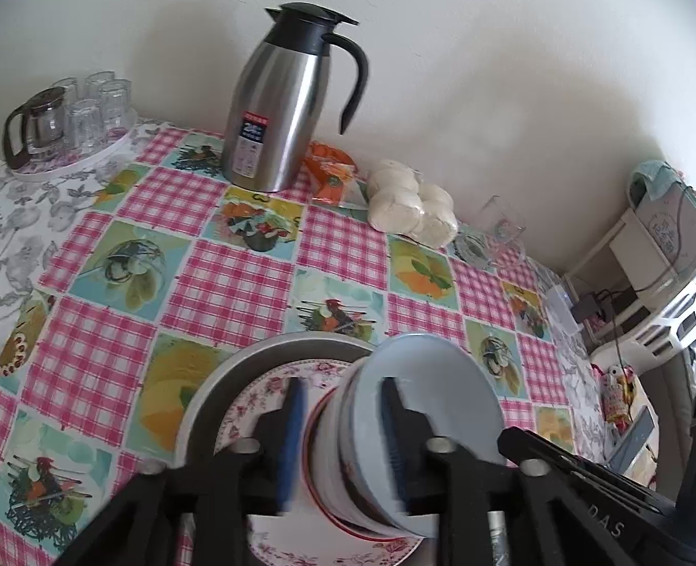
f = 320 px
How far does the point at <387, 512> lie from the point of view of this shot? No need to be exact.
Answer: 4 in
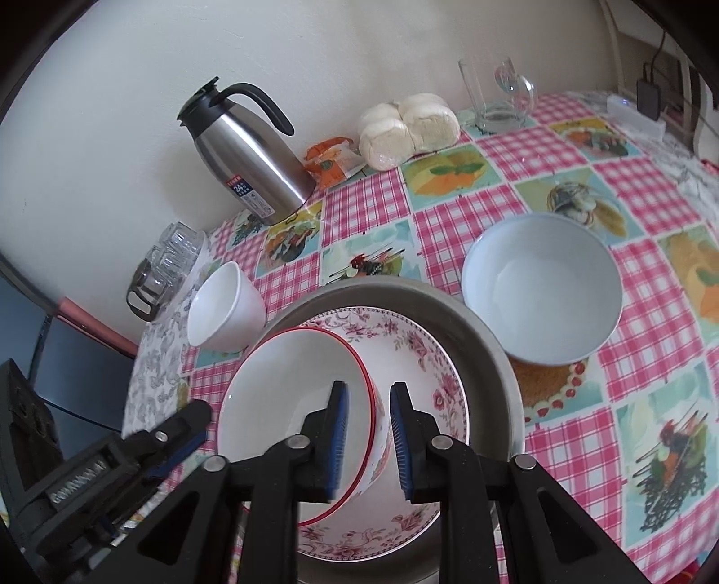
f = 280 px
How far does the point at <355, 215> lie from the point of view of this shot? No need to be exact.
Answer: 14 in
